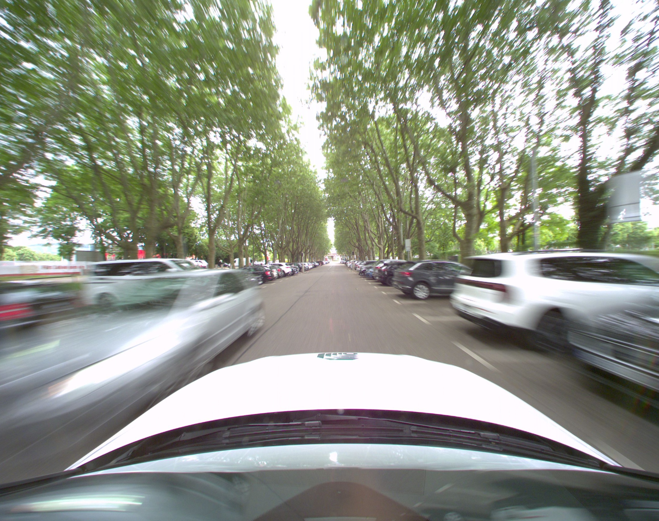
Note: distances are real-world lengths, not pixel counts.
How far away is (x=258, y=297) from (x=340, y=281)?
1232cm

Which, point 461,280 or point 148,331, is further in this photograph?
point 461,280

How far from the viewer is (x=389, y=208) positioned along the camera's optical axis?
101ft

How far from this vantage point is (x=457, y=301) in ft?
17.2

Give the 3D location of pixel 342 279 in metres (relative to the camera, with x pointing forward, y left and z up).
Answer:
(19.76, -0.66, -1.62)

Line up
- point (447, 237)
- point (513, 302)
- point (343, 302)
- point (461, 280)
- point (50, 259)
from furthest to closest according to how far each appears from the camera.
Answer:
point (447, 237), point (50, 259), point (343, 302), point (461, 280), point (513, 302)

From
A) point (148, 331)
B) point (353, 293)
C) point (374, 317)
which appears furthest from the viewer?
point (353, 293)

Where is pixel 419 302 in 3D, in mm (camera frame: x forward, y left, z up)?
(8722, -3038, -1509)

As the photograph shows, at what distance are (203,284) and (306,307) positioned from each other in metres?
3.53

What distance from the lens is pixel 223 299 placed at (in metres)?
3.94

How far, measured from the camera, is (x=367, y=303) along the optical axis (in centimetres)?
847

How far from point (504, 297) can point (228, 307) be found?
14.9ft

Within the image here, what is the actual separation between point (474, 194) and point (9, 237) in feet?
155

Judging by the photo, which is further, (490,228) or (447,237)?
(447,237)

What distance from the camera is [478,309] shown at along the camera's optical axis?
440cm

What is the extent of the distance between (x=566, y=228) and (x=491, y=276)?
21.6 metres

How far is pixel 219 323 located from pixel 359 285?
39.4 feet

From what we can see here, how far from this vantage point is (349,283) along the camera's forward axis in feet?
53.5

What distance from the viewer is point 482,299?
4423 millimetres

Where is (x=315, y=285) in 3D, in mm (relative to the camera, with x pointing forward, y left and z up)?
(15551, 1159, -1636)

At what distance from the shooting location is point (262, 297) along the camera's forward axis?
5.72 meters

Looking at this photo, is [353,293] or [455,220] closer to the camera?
[353,293]

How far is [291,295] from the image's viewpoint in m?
11.5
